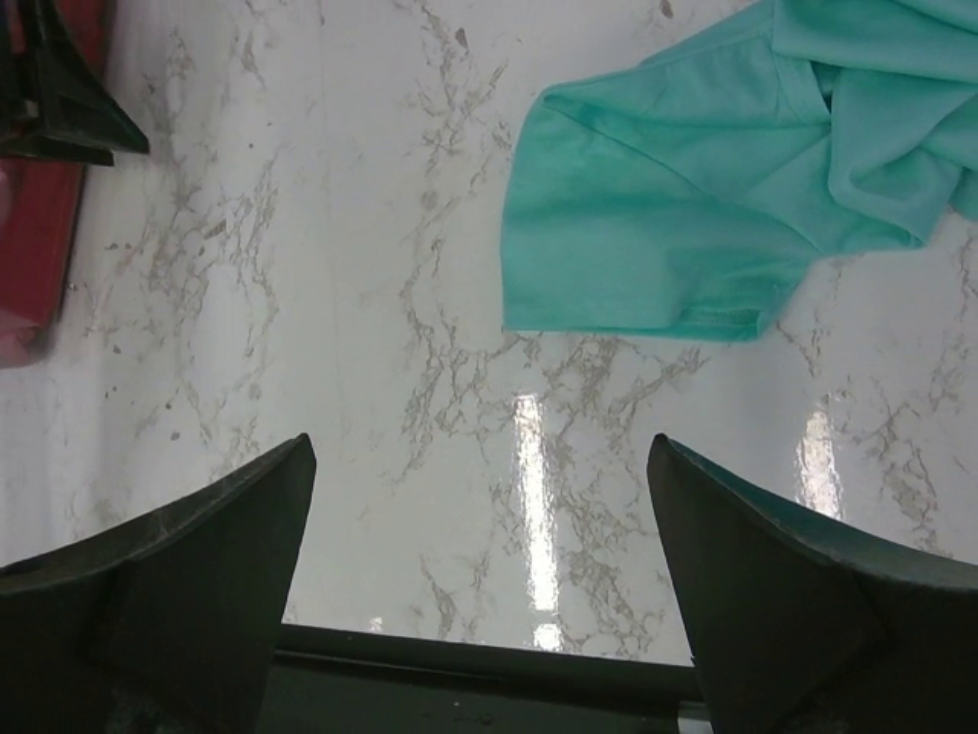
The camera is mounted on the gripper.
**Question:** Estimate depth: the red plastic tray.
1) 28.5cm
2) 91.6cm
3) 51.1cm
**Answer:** 3

